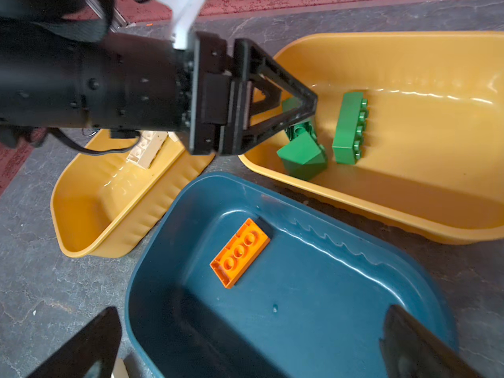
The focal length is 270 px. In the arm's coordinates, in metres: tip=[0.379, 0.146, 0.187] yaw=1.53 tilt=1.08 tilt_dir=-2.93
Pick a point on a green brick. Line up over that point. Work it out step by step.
Green brick: pixel (350, 125)
Going straight down, the gripper lands at: (330, 344)
Gap right in the image ≈ 0.053 m
Gap up in the image ≈ 0.173 m
Image right, in the arm's axes = (cos(yaw), sin(yaw)) = (cos(1.53), sin(1.53)) = (0.041, 0.999)
Image up, in the arm's axes = (-sin(yaw), cos(yaw)) = (-0.999, 0.041)
Move = gap right × image right + gap up × image up = 0.053 × (0.041, 0.999) + 0.173 × (-0.999, 0.041) = (-0.171, 0.060) m
Goal = tip + move = (0.379, 0.146) + (-0.171, 0.060) = (0.208, 0.206) m
Length of the move = √((-0.171)² + 0.060²) = 0.181 m
Already lined up (within 0.02 m)? 0.181 ≥ 0.02, so no
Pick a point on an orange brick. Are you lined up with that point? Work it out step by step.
Orange brick: pixel (244, 246)
Going straight down, the gripper lands at: (330, 344)
Gap right in the image ≈ -0.074 m
Gap up in the image ≈ 0.084 m
Image right, in the arm's axes = (cos(yaw), sin(yaw)) = (cos(1.53), sin(1.53)) = (0.041, 0.999)
Image up, in the arm's axes = (-sin(yaw), cos(yaw)) = (-0.999, 0.041)
Move = gap right × image right + gap up × image up = -0.074 × (0.041, 0.999) + 0.084 × (-0.999, 0.041) = (-0.087, -0.070) m
Goal = tip + move = (0.379, 0.146) + (-0.087, -0.070) = (0.292, 0.076) m
Length of the move = √((-0.087)² + (-0.070)²) = 0.112 m
Lined up (within 0.02 m)? 0.112 ≥ 0.02, so no
